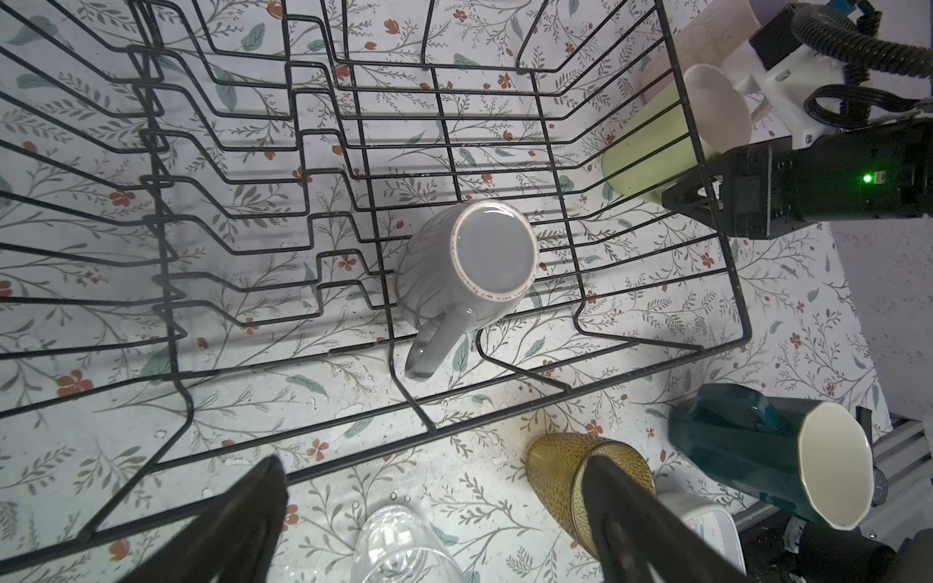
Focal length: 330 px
### In the image, to point at the grey mug, up or down for the end effector?
up

### camera to the grey mug distance pls
Give it in centimetres.
16.6

### I'm aiming for the grey mug: left or right from here?
right

